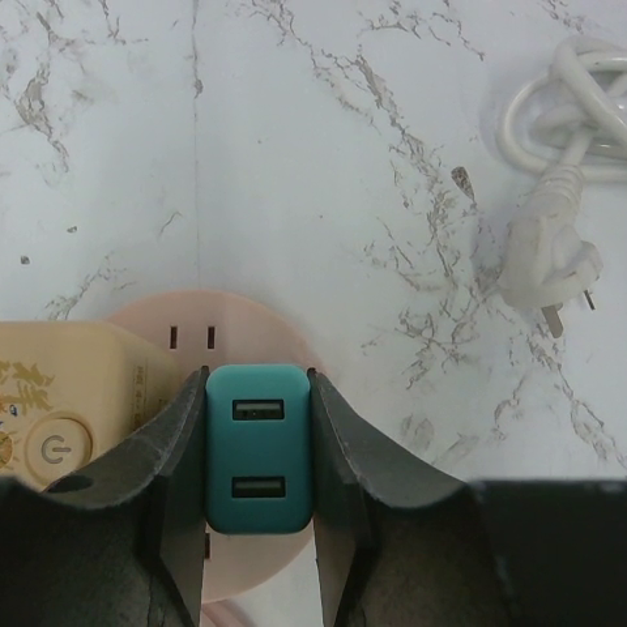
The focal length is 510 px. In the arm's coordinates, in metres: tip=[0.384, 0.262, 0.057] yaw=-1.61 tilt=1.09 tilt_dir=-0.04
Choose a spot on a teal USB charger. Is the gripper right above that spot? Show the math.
Teal USB charger: pixel (259, 473)
Going straight down, the gripper lands at: (260, 385)
Gap right in the image ≈ 0.001 m
Gap up in the image ≈ -0.023 m
Image right, in the arm's axes = (cos(yaw), sin(yaw)) = (cos(-1.61), sin(-1.61)) = (-0.039, -0.999)
Image up, in the arm's axes = (-sin(yaw), cos(yaw)) = (0.999, -0.039)
Move = gap right × image right + gap up × image up = 0.001 × (-0.039, -0.999) + (-0.023) × (0.999, -0.039) = (-0.023, 0.000) m
Goal = tip + move = (0.384, 0.262) + (-0.023, 0.000) = (0.361, 0.262) m
Length of the move = √((-0.023)² + 0.000²) = 0.023 m
Lined up (within 0.02 m)? 0.023 ≥ 0.02, so no
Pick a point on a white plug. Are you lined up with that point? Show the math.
White plug: pixel (551, 267)
Going straight down, the gripper lands at: (260, 385)
Gap right in the image ≈ 0.101 m
Gap up in the image ≈ 0.041 m
Image right, in the arm's axes = (cos(yaw), sin(yaw)) = (cos(-1.61), sin(-1.61)) = (-0.039, -0.999)
Image up, in the arm's axes = (-sin(yaw), cos(yaw)) = (0.999, -0.039)
Move = gap right × image right + gap up × image up = 0.101 × (-0.039, -0.999) + 0.041 × (0.999, -0.039) = (0.037, -0.102) m
Goal = tip + move = (0.384, 0.262) + (0.037, -0.102) = (0.421, 0.160) m
Length of the move = √(0.037² + (-0.102)²) = 0.109 m
Lined up (within 0.02 m)? 0.109 ≥ 0.02, so no
